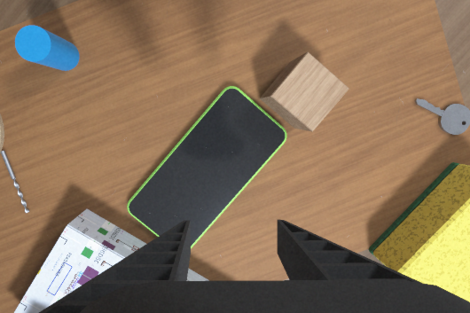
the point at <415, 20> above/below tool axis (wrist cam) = up 14.3 cm
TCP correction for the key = right 20.6 cm, then up 5.8 cm
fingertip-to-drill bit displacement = left 18.7 cm, then up 0.2 cm, then forward 11.7 cm
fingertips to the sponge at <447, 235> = 20.2 cm
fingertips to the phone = 11.6 cm
